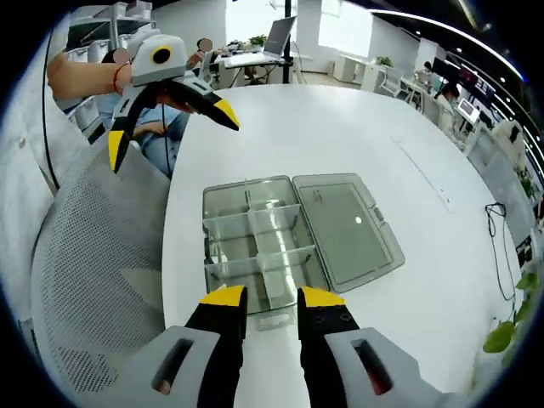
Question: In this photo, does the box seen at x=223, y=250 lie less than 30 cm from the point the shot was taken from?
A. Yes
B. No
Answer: A

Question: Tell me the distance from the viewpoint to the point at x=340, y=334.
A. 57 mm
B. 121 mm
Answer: A

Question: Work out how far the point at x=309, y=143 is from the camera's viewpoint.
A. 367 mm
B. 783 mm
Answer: A

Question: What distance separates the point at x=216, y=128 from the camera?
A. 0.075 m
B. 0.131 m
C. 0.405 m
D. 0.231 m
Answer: C

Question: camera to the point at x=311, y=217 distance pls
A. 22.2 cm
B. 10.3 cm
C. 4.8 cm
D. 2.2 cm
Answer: A

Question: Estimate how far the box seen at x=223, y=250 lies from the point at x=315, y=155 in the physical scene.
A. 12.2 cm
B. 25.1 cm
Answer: B

